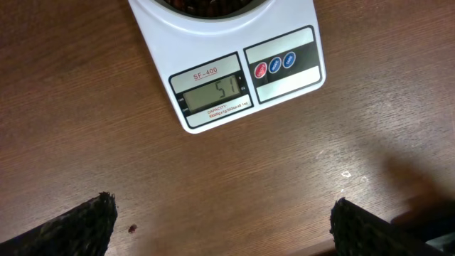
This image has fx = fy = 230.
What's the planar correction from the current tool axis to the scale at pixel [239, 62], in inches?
The sideways and vertical offset from the gripper's axis to the scale at pixel [239, 62] is 0.4 in right and 1.3 in up.

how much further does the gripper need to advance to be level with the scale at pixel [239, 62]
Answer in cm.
14.9 cm ahead.

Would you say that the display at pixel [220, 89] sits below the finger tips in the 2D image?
No.

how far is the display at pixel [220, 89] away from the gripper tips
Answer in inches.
The fingertips are 5.7 in from the display at pixel [220, 89].

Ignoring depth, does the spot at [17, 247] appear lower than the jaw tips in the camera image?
Yes.

